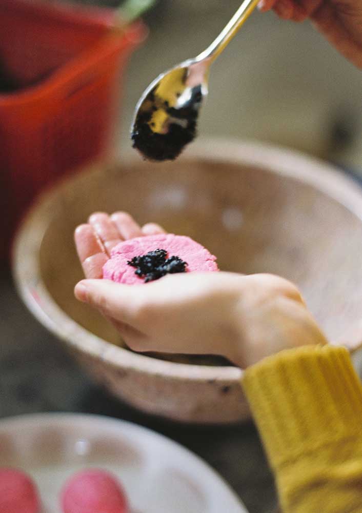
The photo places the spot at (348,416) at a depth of 43 centimetres.
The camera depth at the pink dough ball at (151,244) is 43 centimetres.
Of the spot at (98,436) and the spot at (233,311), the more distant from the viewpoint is the spot at (98,436).
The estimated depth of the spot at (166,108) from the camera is 46 centimetres.
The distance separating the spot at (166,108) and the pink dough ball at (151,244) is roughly 9 centimetres.
